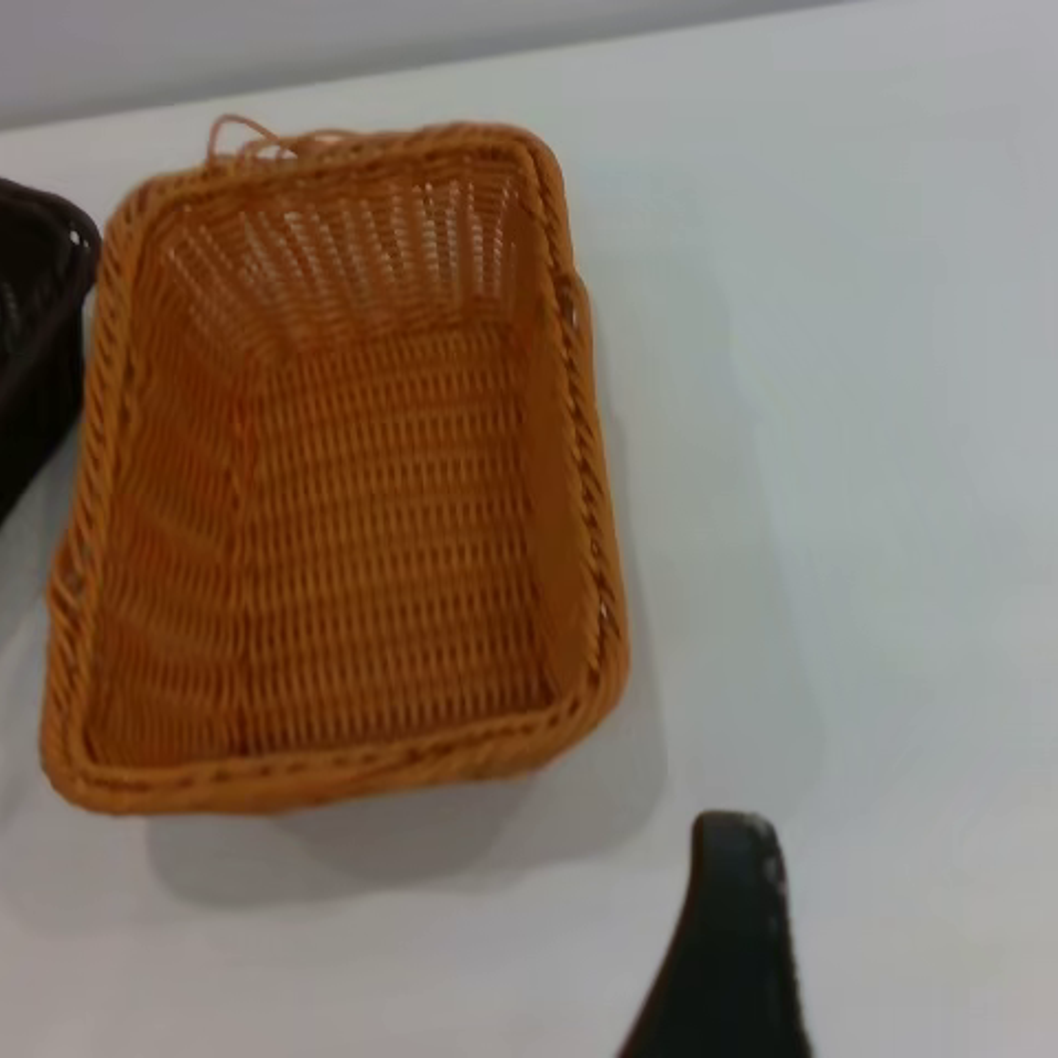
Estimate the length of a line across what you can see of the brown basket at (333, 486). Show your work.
True span: about 20.3 cm
Opposite edges: (80, 466), (605, 466)
Apparent span = 605 - 80 = 525 px
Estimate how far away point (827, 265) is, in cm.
63.5
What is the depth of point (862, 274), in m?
0.63
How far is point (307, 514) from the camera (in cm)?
57.8
